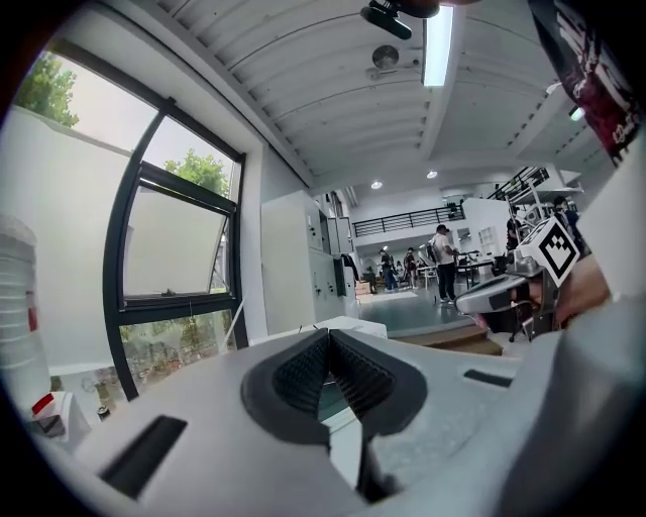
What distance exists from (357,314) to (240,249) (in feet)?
5.75

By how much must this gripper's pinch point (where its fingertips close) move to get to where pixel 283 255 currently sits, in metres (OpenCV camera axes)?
(-0.316, -0.045, 0.975)

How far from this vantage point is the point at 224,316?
1154 millimetres

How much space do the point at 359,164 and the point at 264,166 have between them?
1.57 metres

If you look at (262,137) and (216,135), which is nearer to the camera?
(216,135)

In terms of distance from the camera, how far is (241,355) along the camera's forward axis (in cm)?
6.4

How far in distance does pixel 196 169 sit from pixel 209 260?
80.6cm

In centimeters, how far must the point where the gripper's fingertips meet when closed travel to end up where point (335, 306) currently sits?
137.6

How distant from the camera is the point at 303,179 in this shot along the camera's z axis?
7.249 ft

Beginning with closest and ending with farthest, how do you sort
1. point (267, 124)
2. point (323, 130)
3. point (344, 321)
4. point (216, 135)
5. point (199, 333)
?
point (344, 321) → point (199, 333) → point (216, 135) → point (267, 124) → point (323, 130)

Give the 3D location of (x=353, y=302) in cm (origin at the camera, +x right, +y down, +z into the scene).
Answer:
(38.9, 65.3, 201.4)

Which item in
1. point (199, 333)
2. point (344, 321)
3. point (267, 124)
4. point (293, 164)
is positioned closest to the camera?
point (344, 321)

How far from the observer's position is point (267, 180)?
1371mm

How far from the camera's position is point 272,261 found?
3.656 feet

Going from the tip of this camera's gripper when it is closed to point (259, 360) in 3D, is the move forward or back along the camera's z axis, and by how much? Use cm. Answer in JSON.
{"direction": "back", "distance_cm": 5.0}

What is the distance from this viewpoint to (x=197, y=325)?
0.89 meters

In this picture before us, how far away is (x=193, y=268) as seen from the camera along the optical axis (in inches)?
39.90

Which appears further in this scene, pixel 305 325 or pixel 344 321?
pixel 305 325

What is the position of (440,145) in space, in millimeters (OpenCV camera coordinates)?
(1750, -1660, 1684)

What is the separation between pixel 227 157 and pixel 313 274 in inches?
59.65

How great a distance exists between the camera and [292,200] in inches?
43.85

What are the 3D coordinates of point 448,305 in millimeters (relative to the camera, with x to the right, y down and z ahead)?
(2407, 991, 2419)

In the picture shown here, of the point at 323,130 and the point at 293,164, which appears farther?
the point at 293,164

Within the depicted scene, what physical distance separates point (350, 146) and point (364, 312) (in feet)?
10.21

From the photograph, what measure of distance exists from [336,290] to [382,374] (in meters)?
1.52

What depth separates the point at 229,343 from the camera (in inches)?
44.99

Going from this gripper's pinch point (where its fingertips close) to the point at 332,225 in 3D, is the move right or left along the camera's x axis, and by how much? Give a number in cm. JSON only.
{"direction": "right", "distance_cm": 6.9}
